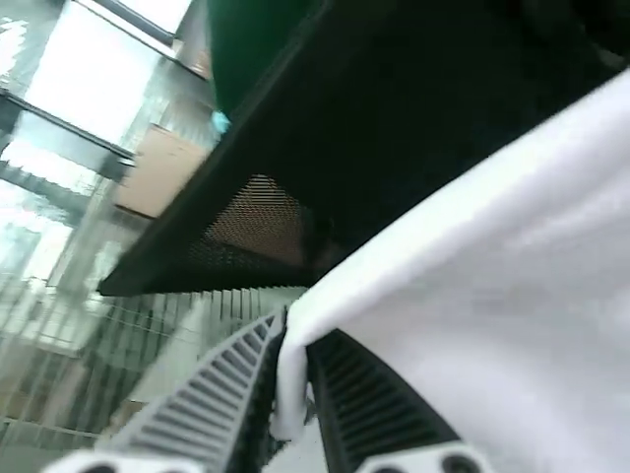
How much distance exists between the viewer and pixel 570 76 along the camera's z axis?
1.203 feet

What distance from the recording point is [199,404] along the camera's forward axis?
90 millimetres

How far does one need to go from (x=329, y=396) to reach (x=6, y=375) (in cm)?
87.4

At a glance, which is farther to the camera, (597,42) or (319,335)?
(597,42)

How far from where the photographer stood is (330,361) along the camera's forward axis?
4.27 inches

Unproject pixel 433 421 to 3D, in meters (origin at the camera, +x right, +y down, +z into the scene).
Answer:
(0.022, 0.035, 0.085)

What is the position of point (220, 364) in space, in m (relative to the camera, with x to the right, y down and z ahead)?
(-0.022, 0.029, 0.102)

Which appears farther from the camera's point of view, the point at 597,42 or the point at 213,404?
the point at 597,42

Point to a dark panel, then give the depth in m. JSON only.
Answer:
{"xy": [394, 118], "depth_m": 0.327}

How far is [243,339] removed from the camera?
0.112 m

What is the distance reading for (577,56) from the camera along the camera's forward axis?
362 mm

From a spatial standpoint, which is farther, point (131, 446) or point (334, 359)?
point (334, 359)

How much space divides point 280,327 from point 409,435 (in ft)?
0.155

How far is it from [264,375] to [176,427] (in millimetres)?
24

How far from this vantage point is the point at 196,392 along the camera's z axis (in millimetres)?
92

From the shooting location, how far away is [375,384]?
0.097m

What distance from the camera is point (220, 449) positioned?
0.081m

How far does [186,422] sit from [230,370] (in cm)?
1.7
